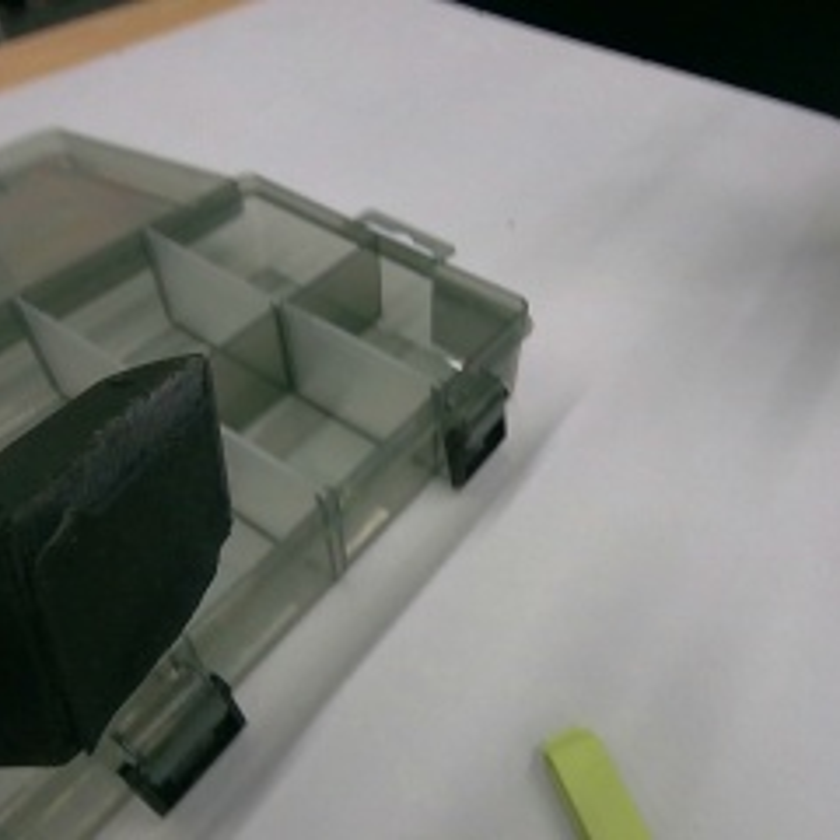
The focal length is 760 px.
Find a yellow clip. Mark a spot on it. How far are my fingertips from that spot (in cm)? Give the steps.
Where the fingertips would meet: at (545, 387), depth ≈ 10.8 cm
Yellow clip: at (586, 775), depth ≈ 18.3 cm
Forward = object depth − fingertip depth = 18.3 − 10.8 = 7.5 cm
Right of the fingertips ≈ 1.3 cm
Down from the fingertips ≈ 9.0 cm
Straight-line distance = √(forward² + right² + down²) = √(7.5² + 1.3² + 9.0²) = 11.8 cm
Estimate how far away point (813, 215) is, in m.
0.387
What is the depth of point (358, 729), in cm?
19.6
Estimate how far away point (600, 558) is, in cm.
23.7
